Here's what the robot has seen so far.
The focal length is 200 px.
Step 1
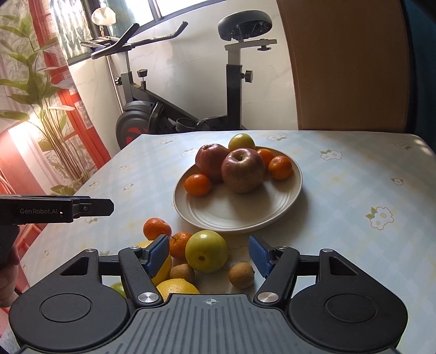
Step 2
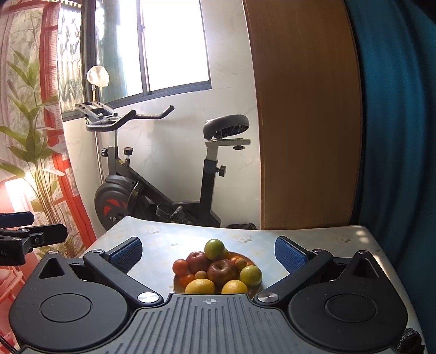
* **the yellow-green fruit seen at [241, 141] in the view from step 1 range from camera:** 32.8 cm
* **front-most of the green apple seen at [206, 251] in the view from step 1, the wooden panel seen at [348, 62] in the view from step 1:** the green apple
